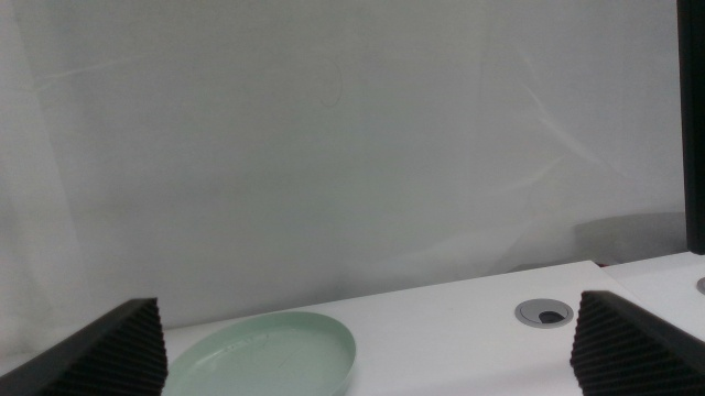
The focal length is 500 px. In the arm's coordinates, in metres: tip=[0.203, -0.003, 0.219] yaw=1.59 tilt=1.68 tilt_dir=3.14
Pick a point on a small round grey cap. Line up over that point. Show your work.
Small round grey cap: pixel (544, 314)
Going straight down, the gripper lands: below the picture
Error right in the picture: about 0.164 m
Error up in the picture: about 0.360 m
Picture right, in the arm's axes = (cos(yaw), sin(yaw)) = (cos(1.59), sin(1.59)) = (-0.019, 1.000)
Picture up, in the arm's axes = (-sin(yaw), cos(yaw)) = (-1.000, -0.019)
Move = error right * picture right + error up * picture up = 0.164 * (-0.019, 1.000) + 0.360 * (-1.000, -0.019) = (-0.363, 0.157) m
Target = tip + move = (0.203, -0.003) + (-0.363, 0.157) = (-0.160, 0.154) m
Length of the move = sqrt((-0.363)^2 + 0.157^2) = 0.395 m
Lined up before moving (within 0.02 m)? 0.395 >= 0.02, so no
